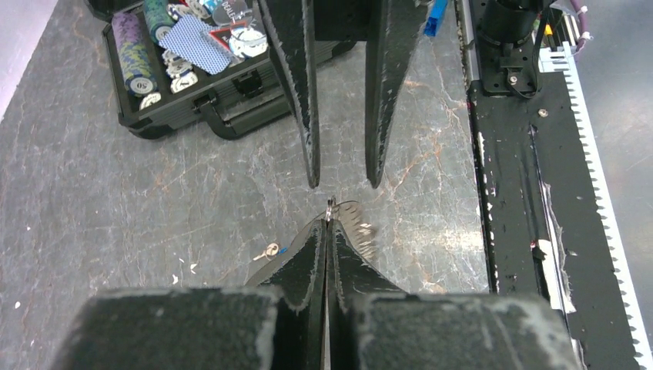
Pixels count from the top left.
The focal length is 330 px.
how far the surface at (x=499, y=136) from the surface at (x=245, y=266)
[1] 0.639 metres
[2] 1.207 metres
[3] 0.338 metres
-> 3
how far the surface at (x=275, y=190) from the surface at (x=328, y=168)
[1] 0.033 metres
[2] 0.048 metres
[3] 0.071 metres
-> 3
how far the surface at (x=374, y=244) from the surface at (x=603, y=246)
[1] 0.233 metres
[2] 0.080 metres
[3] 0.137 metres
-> 1
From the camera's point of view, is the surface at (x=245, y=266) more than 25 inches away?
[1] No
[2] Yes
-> 1
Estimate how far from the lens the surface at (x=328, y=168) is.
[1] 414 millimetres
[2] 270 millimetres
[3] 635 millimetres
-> 1
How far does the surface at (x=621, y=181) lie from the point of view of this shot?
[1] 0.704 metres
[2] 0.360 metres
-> 2
